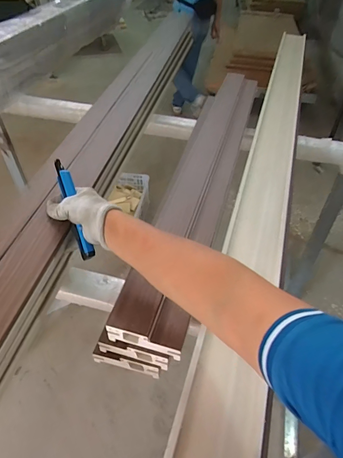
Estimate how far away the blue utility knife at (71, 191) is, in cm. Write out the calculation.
Opposite edges: (57, 158), (89, 259)
Actual size parallel to the image plane ≈ 16.1 cm
Size in pixels = √((89 - 57)² + (259 - 158)²) = 106 px
Focal length ≈ 320 px
Depth = focal length · actual size / size in pixels = 320 · 16.1 / 106 = 48.6 cm
